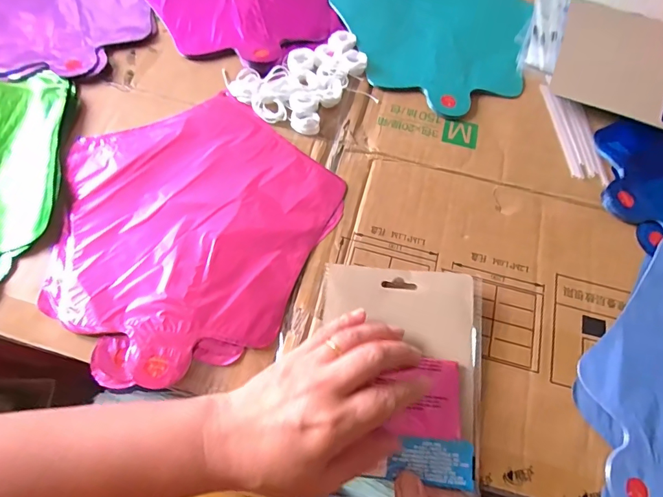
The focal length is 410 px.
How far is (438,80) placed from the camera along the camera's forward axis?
1.393 ft

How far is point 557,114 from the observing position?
418 mm

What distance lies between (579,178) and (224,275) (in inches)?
13.11

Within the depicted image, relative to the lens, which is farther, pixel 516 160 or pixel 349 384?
pixel 516 160

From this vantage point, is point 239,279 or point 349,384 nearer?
point 349,384

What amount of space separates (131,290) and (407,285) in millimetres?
217

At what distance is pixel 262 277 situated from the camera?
1.084ft

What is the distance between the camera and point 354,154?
0.386 m

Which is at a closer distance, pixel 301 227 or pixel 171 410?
pixel 171 410

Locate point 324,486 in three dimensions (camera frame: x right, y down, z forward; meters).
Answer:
(-0.004, 0.142, 0.243)

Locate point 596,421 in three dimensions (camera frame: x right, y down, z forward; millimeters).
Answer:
(193, 126, 297)

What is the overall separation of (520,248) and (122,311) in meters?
0.326

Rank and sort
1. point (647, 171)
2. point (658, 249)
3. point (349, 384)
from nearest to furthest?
1. point (349, 384)
2. point (658, 249)
3. point (647, 171)

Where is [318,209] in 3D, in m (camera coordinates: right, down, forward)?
(-0.012, -0.034, 0.356)

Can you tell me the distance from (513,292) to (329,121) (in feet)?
0.763

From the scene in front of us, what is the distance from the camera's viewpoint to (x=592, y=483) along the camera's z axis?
0.927 feet

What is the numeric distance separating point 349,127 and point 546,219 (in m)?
0.200

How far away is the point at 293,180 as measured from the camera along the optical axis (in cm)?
36.6

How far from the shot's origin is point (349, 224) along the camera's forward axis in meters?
0.354

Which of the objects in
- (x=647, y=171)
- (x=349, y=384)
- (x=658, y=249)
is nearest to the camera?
(x=349, y=384)

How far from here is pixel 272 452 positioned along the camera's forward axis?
9.16 inches

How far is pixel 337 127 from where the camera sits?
400 millimetres

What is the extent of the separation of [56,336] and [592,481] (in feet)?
1.305
